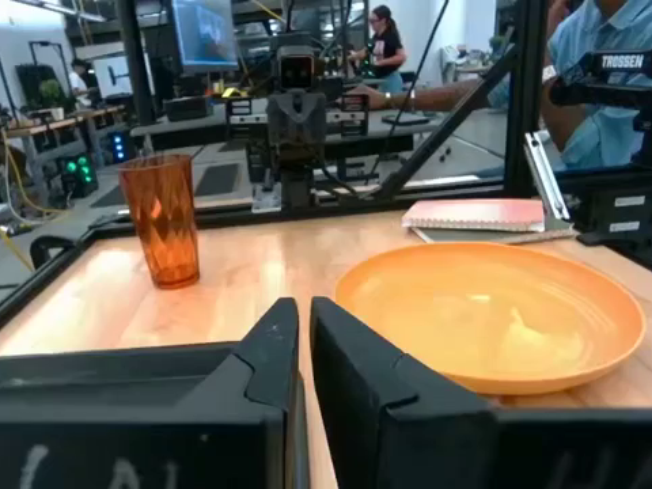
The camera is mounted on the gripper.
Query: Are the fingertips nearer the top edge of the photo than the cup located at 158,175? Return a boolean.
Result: false
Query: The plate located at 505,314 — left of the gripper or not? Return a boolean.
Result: false
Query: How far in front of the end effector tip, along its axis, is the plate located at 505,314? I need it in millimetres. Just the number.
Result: 288
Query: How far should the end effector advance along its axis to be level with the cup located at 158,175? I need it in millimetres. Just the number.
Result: 410
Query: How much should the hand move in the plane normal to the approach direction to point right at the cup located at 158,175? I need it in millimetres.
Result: left by 133, down by 38
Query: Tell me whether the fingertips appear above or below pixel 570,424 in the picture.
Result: above
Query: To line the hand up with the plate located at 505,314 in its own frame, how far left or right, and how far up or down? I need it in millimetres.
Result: right by 228, down by 152
